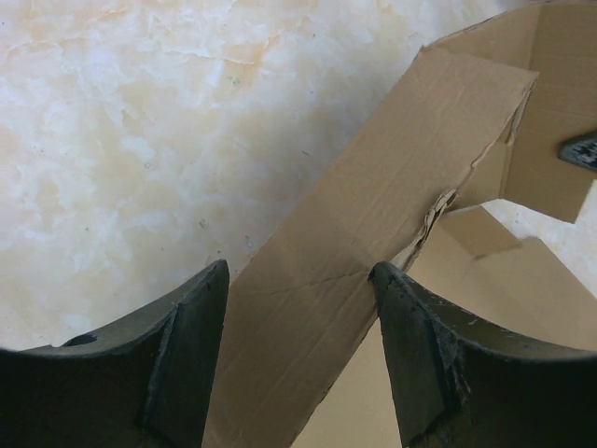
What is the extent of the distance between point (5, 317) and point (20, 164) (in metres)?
0.107

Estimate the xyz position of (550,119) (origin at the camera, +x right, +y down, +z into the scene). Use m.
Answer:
(0.166, -0.070, 0.242)

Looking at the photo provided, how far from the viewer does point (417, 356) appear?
9.5cm

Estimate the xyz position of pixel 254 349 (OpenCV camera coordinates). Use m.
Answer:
(-0.020, 0.050, 0.147)

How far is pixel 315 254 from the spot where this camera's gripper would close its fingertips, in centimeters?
1.2

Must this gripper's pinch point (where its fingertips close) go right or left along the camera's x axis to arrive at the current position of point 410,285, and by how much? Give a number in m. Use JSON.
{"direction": "right", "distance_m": 0.033}

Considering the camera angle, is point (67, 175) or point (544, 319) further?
point (544, 319)

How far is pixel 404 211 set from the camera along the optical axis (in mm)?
160

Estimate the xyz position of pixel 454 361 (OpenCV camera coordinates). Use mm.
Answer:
(30, 27, 72)

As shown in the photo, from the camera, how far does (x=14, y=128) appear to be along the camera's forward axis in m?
0.257

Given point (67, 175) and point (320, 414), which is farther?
point (320, 414)

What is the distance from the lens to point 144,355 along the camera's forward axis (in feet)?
0.235

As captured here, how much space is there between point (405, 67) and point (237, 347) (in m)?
0.314

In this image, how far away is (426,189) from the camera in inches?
6.40

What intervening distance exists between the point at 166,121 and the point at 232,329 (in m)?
0.200

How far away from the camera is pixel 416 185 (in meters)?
0.164

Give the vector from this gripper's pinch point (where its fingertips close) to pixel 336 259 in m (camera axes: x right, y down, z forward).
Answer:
(0.013, -0.004, 0.007)

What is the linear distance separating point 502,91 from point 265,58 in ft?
0.675

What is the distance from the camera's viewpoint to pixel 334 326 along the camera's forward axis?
146 millimetres

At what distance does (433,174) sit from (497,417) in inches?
4.79

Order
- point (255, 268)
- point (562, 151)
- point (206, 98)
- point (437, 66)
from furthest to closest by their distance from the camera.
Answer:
point (206, 98) > point (562, 151) > point (437, 66) > point (255, 268)

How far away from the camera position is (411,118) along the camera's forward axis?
7.03 inches

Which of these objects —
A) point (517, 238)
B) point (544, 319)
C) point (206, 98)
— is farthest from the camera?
point (517, 238)

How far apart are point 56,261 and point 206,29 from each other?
21.6cm

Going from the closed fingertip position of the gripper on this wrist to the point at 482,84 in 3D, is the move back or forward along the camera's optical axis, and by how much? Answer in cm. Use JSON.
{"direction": "forward", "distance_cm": 2.9}

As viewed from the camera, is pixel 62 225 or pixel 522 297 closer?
pixel 62 225

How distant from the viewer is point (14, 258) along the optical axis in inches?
9.85
